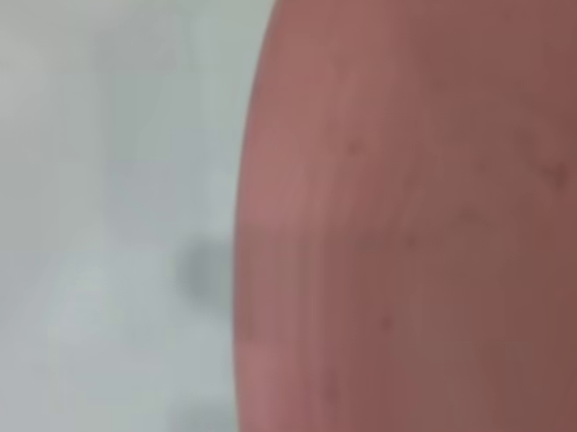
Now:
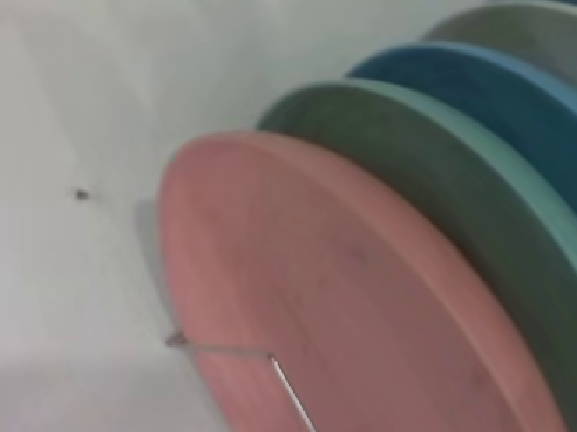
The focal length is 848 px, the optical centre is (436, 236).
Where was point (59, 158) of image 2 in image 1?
out of view
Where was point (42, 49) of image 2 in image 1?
out of view
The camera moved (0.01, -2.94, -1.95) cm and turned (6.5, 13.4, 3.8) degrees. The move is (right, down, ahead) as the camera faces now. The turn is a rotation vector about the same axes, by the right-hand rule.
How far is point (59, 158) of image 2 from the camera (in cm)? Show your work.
Match in image 1: out of view, so can't triangulate
Depth by eye ≈ 35.9 cm
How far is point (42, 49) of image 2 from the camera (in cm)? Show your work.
Match in image 1: out of view, so can't triangulate
Depth by eye ≈ 36.2 cm
